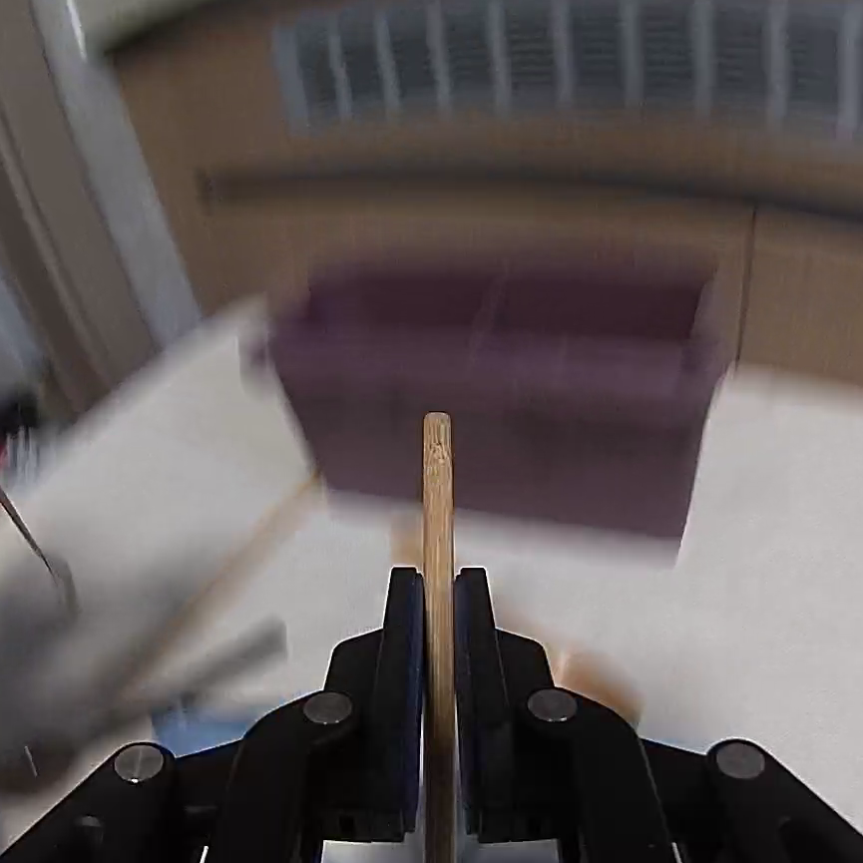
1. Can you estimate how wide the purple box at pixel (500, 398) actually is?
Approx. 11.4 cm
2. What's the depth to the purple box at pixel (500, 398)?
Approx. 22.1 cm
